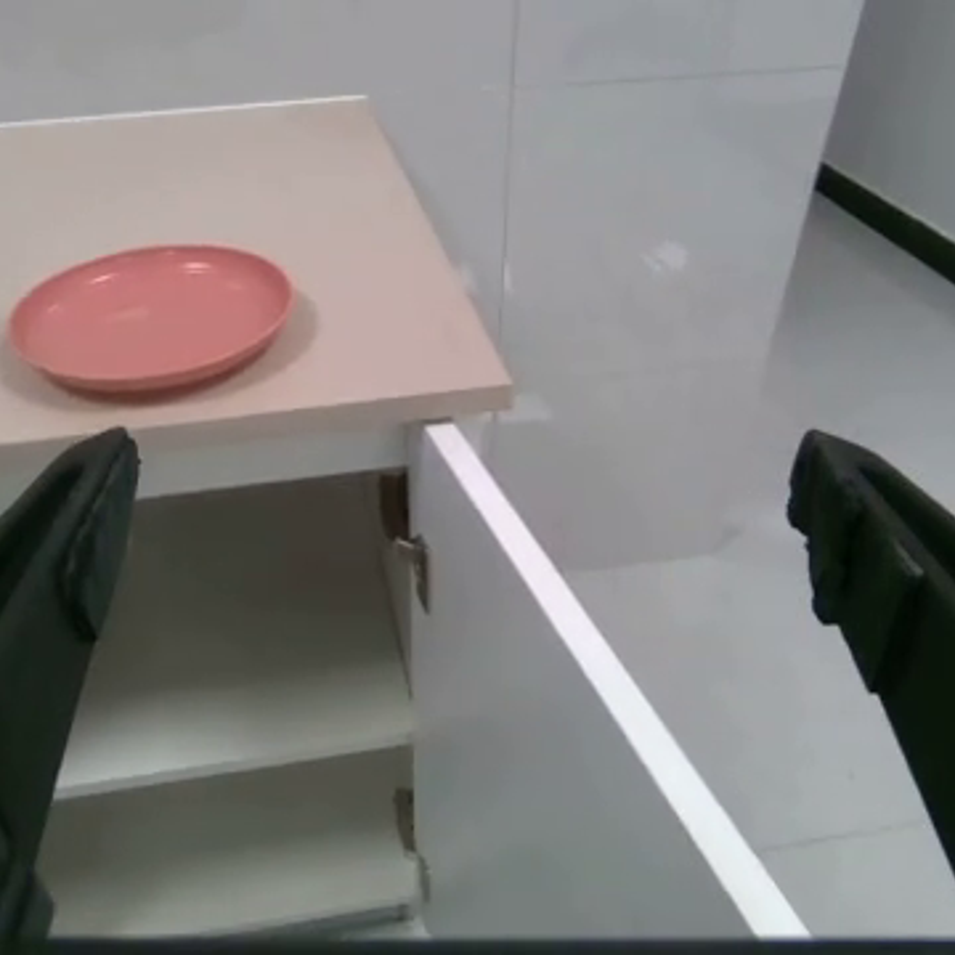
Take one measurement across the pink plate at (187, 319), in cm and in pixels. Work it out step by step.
Real size: about 16.3 cm
Edge pixels: (11, 319), (285, 319)
Size in pixels = 285 - 11 = 274 px
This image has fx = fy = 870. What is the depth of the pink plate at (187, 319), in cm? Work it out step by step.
Depth = focal length * real size / size in pixels = 870 * 16.3 / 274 = 51.8 cm
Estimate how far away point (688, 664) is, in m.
1.243
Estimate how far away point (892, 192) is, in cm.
207.7
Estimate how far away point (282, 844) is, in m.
0.928
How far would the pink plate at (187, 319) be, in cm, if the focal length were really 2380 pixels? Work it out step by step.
Depth = focal length * real size / size in pixels = 2380 * 16.3 / 274 = 141.6 cm
